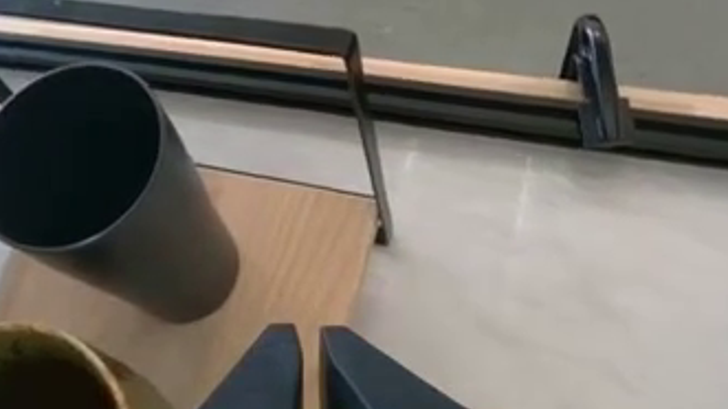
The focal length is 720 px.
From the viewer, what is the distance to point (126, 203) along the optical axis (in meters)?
0.313

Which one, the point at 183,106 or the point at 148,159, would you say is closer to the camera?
the point at 148,159

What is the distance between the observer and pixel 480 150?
0.432 metres

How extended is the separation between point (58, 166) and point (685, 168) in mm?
324

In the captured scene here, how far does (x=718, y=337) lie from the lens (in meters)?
0.375

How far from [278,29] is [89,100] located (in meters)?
0.081

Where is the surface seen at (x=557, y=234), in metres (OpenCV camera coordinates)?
(0.102, 0.017, 0.406)

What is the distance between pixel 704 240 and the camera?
0.396 m

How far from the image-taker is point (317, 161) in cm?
43.9

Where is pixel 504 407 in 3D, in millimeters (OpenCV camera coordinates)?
(69, 103, 369)

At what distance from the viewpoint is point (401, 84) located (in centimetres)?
44.1

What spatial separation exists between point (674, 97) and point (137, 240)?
29.8 cm

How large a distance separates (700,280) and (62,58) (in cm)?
41.8

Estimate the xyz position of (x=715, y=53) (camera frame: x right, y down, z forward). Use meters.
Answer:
(0.540, -0.232, 1.211)

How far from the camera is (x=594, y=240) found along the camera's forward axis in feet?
1.318

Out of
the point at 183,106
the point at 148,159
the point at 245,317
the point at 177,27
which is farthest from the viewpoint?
the point at 183,106

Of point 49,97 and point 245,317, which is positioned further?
point 245,317

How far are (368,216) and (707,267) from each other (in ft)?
0.574

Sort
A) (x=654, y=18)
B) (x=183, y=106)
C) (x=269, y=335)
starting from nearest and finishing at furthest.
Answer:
(x=269, y=335), (x=183, y=106), (x=654, y=18)

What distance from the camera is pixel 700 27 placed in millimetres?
1238

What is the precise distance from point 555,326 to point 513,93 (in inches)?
5.27

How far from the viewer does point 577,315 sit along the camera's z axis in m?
0.386

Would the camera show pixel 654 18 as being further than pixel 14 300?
Yes
